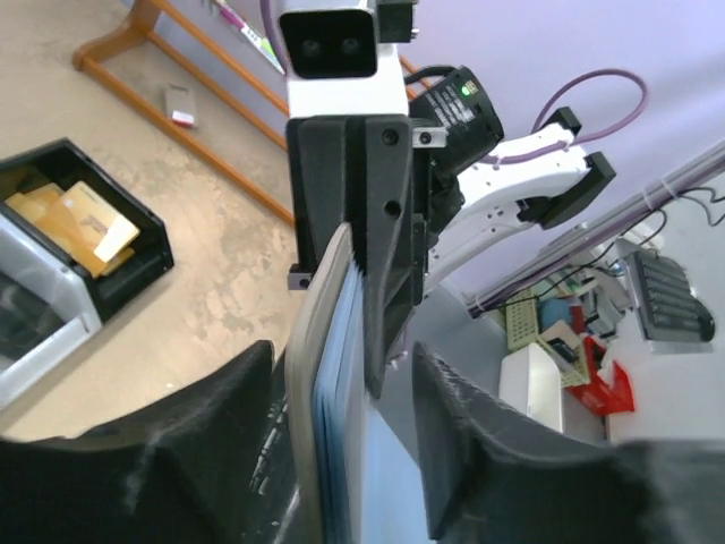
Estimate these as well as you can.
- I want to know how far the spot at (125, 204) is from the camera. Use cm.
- It's roughly 50.8 centimetres from the lens.
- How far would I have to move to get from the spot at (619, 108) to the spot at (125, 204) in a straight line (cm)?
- Best guess: 75.5 centimetres.
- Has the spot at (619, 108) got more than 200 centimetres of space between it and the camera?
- no
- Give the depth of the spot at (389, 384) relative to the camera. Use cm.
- The depth is 73.0 centimetres.
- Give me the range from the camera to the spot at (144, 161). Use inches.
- 25.4 inches.
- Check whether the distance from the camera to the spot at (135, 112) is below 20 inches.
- no
